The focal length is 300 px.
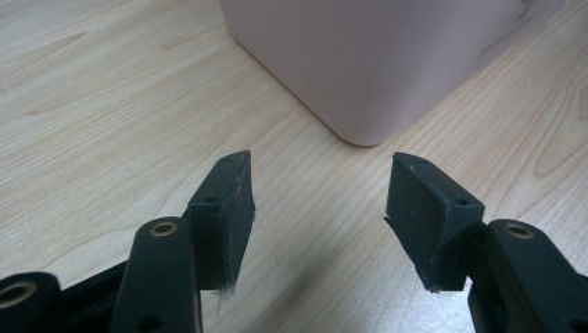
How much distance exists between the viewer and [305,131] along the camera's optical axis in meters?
0.175

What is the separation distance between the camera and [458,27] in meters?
0.089

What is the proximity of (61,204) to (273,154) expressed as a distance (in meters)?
0.111

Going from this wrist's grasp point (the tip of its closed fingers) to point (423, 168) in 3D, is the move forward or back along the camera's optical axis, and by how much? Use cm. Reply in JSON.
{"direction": "back", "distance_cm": 2.3}

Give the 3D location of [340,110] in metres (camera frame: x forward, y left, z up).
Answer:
(0.153, -0.024, 0.029)

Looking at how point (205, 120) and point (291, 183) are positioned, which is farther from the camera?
point (205, 120)

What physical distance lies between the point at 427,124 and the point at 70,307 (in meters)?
0.181

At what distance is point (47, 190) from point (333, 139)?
15.5 centimetres

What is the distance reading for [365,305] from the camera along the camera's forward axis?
0.428ft

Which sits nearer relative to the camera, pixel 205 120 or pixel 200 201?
pixel 200 201

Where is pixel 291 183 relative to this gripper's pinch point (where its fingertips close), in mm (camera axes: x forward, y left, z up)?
(45, 11, -2)

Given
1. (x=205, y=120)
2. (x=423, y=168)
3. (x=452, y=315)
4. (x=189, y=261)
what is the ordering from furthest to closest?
(x=205, y=120) → (x=452, y=315) → (x=423, y=168) → (x=189, y=261)

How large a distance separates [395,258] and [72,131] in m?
0.191

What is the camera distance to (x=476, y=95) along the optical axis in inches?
7.51

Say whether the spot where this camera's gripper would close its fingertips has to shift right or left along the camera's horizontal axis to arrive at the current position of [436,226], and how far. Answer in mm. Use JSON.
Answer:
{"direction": "right", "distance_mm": 27}

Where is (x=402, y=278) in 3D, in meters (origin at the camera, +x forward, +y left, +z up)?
(0.136, -0.049, -0.051)

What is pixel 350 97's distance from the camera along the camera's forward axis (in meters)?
0.138

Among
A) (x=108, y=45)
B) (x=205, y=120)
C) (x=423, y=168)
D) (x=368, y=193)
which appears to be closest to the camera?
(x=423, y=168)

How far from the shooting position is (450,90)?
18.3cm

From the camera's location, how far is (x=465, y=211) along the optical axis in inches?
2.85

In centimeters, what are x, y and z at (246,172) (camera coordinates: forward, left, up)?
(9.7, 1.5, -0.2)

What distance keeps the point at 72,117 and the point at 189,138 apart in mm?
74

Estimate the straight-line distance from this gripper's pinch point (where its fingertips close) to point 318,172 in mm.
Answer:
49

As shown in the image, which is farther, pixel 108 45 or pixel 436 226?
pixel 108 45

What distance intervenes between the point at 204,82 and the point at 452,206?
0.167m

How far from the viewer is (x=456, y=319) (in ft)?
0.419

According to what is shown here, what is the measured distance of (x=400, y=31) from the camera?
0.085m
